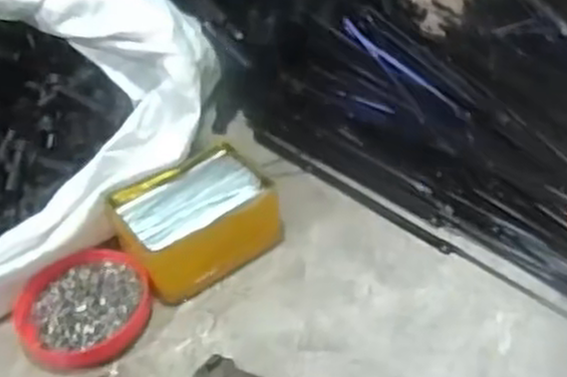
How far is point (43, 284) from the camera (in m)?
0.538
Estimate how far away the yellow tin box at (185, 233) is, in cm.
58.9
